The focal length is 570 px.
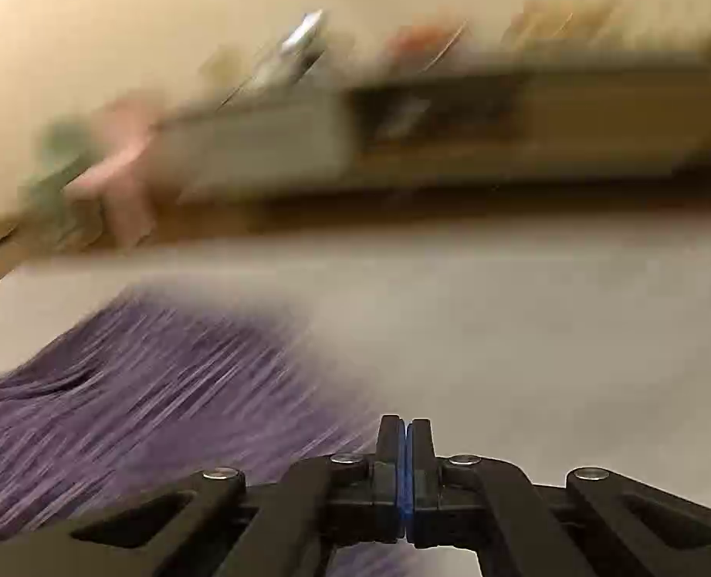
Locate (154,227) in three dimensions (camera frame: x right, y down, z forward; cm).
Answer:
(-77.7, -23.7, 215.0)

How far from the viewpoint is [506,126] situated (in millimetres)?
1471

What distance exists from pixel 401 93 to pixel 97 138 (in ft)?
4.618

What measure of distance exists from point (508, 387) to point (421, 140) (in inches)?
51.13

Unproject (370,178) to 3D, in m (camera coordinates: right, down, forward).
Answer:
(0.038, -0.301, 1.577)

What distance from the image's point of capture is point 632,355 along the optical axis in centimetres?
34.4

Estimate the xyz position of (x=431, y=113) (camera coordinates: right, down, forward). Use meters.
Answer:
(0.206, -0.492, 1.567)

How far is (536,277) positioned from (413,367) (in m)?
0.133

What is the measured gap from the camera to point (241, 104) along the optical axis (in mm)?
1587

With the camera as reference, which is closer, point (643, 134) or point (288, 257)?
point (288, 257)

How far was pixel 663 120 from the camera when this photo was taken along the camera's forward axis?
1.200m

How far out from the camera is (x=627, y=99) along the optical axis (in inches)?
47.69

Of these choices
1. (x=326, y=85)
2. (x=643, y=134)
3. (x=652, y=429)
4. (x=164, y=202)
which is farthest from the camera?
(x=164, y=202)

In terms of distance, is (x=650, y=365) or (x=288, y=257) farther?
(x=288, y=257)

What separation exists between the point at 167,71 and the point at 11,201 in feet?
4.472

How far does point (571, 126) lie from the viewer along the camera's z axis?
130.0cm

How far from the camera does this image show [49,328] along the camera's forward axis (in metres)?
0.597

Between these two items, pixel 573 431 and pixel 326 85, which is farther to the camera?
pixel 326 85

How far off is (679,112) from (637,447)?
1190 millimetres

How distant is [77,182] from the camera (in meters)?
2.035

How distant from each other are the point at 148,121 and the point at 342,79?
984 mm

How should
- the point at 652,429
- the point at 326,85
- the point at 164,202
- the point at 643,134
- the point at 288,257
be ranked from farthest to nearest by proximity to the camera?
the point at 164,202 > the point at 326,85 > the point at 643,134 > the point at 288,257 > the point at 652,429

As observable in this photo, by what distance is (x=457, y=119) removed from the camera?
1.549 meters
